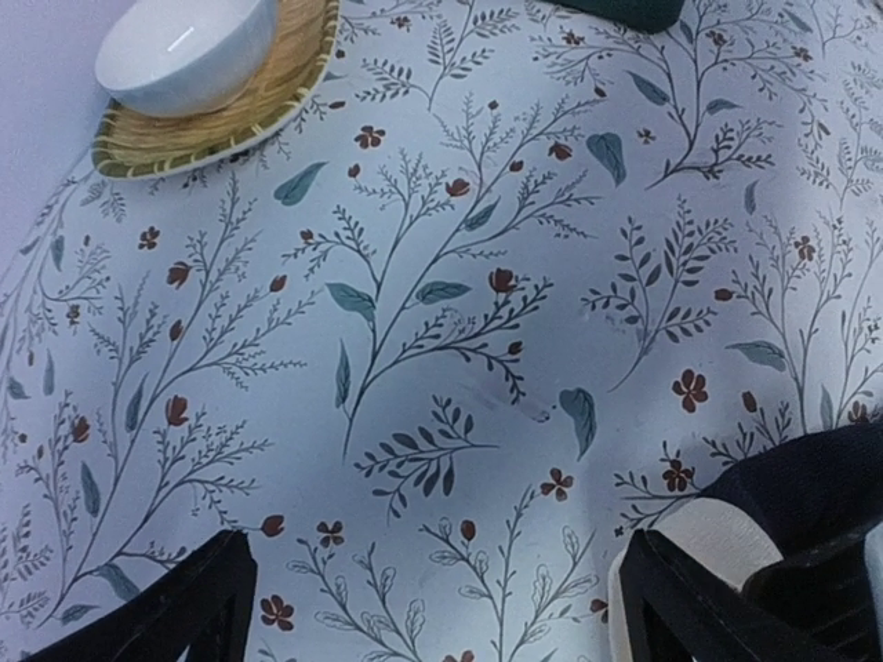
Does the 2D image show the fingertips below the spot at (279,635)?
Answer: no
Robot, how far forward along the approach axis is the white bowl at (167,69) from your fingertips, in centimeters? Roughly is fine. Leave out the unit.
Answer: 16
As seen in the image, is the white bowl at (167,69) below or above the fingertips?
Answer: above
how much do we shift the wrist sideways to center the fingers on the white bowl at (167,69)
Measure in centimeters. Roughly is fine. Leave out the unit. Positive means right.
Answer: -14
